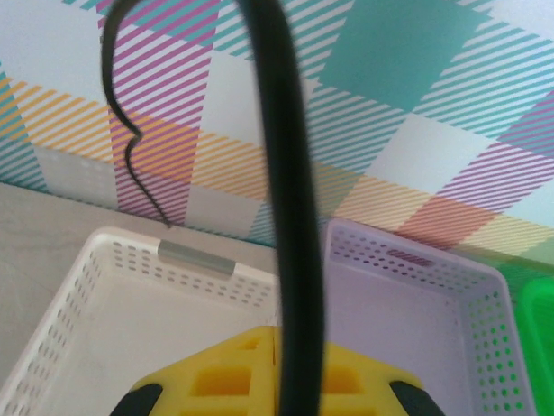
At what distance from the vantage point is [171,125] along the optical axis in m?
0.344

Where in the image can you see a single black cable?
(290, 218)

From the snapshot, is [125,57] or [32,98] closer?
[125,57]

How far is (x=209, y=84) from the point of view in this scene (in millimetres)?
301

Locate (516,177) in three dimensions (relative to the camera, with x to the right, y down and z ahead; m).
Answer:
(0.243, -0.031, 0.360)

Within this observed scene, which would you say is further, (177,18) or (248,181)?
(248,181)

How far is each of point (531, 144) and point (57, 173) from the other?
50.6 cm

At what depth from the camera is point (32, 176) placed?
42.4 centimetres

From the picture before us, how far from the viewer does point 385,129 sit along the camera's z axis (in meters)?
0.325

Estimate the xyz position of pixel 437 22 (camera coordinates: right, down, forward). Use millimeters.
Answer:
(111, -128, 245)

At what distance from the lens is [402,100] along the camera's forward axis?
0.979 feet

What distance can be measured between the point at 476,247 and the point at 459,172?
6.32 inches

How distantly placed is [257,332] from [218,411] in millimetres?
28

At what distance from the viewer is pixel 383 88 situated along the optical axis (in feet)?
0.954

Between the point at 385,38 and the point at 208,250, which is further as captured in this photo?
the point at 208,250

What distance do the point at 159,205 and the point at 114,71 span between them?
7.45 inches

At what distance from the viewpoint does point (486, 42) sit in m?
0.254

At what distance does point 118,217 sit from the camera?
447 mm
